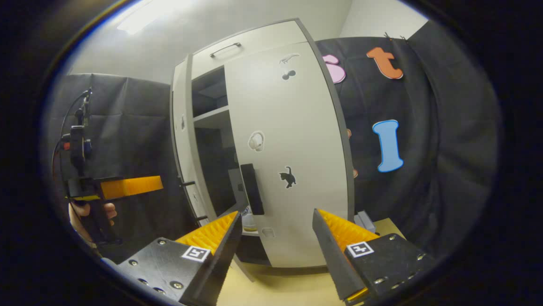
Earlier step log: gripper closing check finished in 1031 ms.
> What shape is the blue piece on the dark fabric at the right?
A capital letter I
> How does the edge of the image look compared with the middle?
The edges fade to black around a rounded, distorted fisheye view.
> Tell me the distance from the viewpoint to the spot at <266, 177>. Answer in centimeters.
39.2 cm
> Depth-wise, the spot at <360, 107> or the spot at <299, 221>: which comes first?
The spot at <299, 221>
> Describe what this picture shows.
A wide fisheye view shows a pale cabinet with a partly open front and stickers on it, dark fabric on either side, and black-and-orange gripper fingers in the foreground.
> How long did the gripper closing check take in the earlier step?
The gripper closing check took 1031 ms.
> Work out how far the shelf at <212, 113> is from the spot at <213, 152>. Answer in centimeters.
26.3 cm
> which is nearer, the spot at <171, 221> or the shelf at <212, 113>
The shelf at <212, 113>
